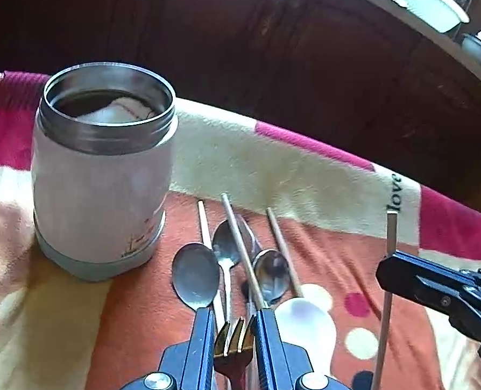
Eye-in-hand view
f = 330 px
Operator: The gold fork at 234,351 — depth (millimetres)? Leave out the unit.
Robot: 111
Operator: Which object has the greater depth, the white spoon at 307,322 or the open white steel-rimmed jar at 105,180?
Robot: white spoon
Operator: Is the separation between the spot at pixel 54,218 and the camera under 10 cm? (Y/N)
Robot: N
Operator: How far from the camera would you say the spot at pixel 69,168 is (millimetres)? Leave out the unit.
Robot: 164
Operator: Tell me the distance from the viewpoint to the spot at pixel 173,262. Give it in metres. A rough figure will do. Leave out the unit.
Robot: 0.25
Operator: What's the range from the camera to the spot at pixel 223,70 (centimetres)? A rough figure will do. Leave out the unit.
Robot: 97
